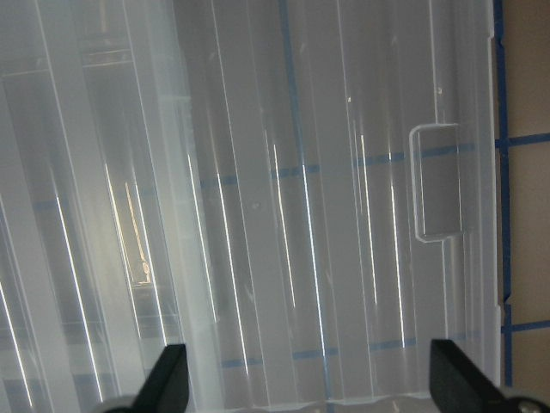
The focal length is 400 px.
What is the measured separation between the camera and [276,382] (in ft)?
1.740

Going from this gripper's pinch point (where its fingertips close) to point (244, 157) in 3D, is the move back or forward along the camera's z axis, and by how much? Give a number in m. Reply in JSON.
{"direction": "forward", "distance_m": 0.313}

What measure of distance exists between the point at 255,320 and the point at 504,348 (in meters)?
0.330

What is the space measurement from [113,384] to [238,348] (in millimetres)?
171

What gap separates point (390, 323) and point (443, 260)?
106mm

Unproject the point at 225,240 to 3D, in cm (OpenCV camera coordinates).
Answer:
(-6.3, 4.2, 49.0)

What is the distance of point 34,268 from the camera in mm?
490

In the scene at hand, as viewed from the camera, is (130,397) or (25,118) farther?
(130,397)

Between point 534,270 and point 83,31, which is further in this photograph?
point 534,270

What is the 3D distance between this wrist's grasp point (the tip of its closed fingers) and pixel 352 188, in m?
0.340

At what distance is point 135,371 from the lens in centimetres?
51.7

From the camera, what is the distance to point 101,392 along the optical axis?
0.524m

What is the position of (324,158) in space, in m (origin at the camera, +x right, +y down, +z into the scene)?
(0.056, -0.057, 0.474)

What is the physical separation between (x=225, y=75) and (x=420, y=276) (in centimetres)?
34.0

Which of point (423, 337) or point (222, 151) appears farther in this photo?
point (423, 337)

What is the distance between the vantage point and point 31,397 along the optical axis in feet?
1.719

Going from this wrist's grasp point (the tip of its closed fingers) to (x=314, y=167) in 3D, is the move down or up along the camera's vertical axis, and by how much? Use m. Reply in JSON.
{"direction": "up", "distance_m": 0.104}

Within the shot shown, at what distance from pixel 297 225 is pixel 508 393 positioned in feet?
1.200

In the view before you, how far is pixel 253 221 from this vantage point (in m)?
0.488

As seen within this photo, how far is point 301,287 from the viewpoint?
50.4 cm

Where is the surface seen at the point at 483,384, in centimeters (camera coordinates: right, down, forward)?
(5.8, 5.0, 11.2)

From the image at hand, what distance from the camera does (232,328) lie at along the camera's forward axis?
513 millimetres

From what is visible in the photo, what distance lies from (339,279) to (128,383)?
30.7 cm

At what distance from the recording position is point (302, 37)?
0.447 metres

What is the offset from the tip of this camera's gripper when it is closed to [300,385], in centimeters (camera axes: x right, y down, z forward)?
(2.0, 18.1, 37.1)
